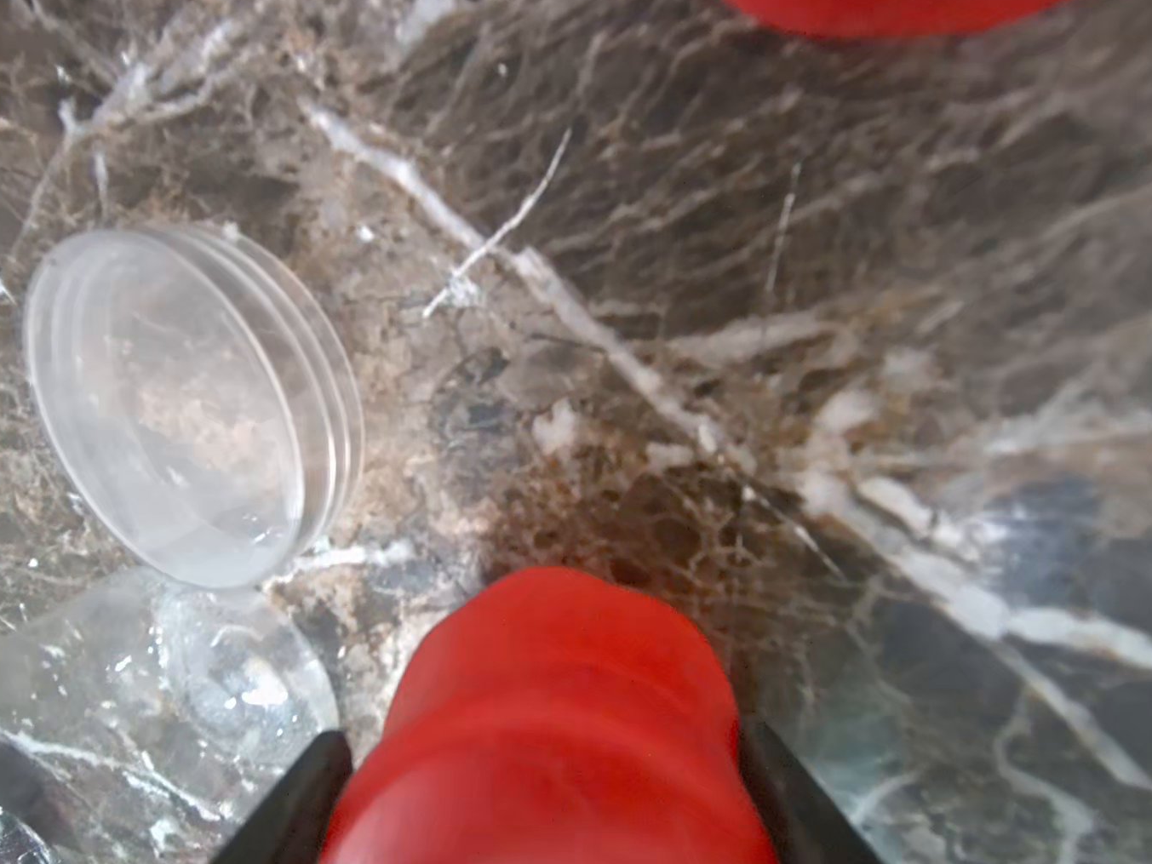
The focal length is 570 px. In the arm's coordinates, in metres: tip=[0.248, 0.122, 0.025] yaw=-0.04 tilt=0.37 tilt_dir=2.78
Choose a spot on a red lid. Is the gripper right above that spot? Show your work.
Red lid: pixel (553, 766)
Going straight down, the gripper lands at: (580, 682)
Gap right in the picture ≈ 0.008 m (as if seen from straight overhead; perspective puts the point's pixel left of the landing spot)
Gap up in the picture ≈ 0.024 m (as if seen from straight overhead; perspective puts the point's pixel below the landing spot)
Picture right, in the arm's axes = (cos(yaw), sin(yaw)) = (cos(-0.04), sin(-0.04)) = (0.999, -0.040)
Picture up, in the arm's axes = (-sin(yaw), cos(yaw)) = (0.040, 0.999)
Move = gap right · picture right + gap up · picture up = 0.008 · (0.999, -0.040) + 0.024 · (0.040, 0.999) = (0.009, 0.024) m
Target = tip + move = (0.248, 0.122) + (0.009, 0.024) = (0.257, 0.146) m
Distance to move = √(0.009² + 0.024²) = 0.026 m
Lined up (within 0.02 m)? 0.026 ≥ 0.02, so no
